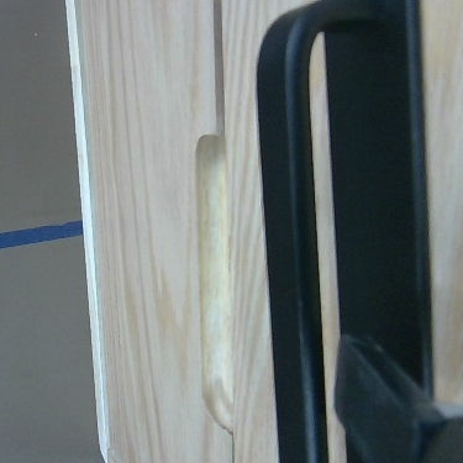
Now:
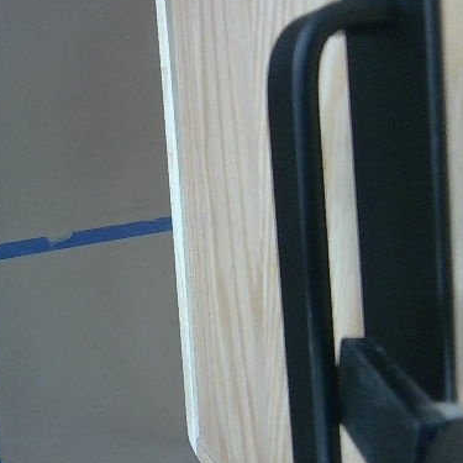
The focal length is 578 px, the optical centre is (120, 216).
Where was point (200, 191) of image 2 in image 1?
[108, 196]
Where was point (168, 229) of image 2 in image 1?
[78, 233]
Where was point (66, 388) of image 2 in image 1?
out of view
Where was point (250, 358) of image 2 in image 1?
[156, 367]
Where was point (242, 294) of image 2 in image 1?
[148, 301]
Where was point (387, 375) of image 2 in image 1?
on the gripper
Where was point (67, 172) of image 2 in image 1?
out of view
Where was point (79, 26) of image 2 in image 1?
out of view
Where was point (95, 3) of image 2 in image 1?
out of view
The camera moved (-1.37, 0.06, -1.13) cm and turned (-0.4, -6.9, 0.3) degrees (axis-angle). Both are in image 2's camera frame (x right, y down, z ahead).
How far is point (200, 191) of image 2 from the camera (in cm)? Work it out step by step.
Match in image 1: (108, 196)
Lens distortion: small
With the camera's turn undone = (108, 196) rotated by (0.4, 6.9, -0.3) degrees = (178, 192)
Shift in x = 178 - 200 = -22 px
Pixels from centre = 178 - 120 = 58 px
Depth = (focal length * move right - pixels from centre * move ahead) / shift = (578 * (-1.37) - 58 * (-1.13)) / (-22) = (-791.86 - (-65.54)) / (-22) = -726.32 / (-22) = 33.0 cm
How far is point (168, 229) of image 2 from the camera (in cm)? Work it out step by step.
Match in image 1: (78, 233)
Lens distortion: small
With the camera's turn undone = (78, 233) rotated by (0.4, 6.9, -0.3) degrees = (148, 229)
Shift in x = 148 - 168 = -20 px
Pixels from centre = 148 - 120 = 28 px
Depth = (focal length * move right - pixels from centre * move ahead) / shift = (578 * (-1.37) - 28 * (-1.13)) / (-20) = (-791.86 - (-31.64)) / (-20) = -760.22 / (-20) = 38.0 cm
